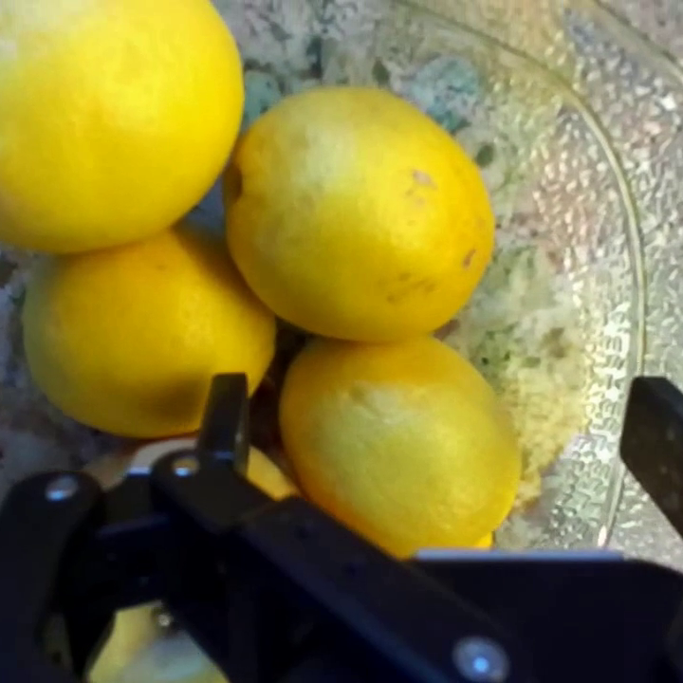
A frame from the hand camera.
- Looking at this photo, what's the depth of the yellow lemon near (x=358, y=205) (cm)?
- ~14.3 cm
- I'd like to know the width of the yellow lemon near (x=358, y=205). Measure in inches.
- ~2.4 in
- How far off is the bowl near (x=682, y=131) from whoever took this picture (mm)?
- ~162 mm
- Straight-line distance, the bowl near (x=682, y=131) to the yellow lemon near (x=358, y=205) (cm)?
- ~8.2 cm
